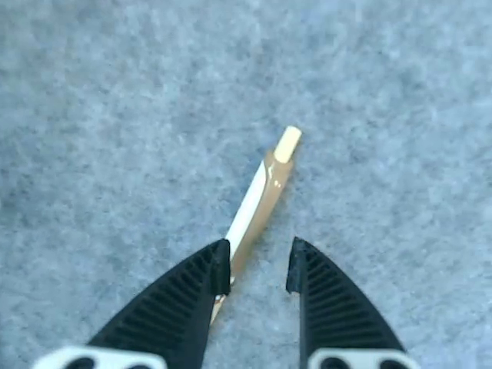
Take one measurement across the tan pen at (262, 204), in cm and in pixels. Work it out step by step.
Real size ≈ 1.2 cm
Edges: (245, 196), (272, 210)
Apparent size = √((272 − 245)² + (210 − 196)²) = 30 px
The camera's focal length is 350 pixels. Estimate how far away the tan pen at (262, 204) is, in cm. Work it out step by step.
Depth = focal length × real size ÷ apparent size = 350 × 1.2 ÷ 30 = 14.0 cm
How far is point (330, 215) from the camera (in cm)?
13.9
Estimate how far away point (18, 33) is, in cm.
11.1
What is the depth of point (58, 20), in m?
0.110
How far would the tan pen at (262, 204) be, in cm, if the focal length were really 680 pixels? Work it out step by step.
Depth = focal length × real size ÷ apparent size = 680 × 1.2 ÷ 30 = 27.2 cm
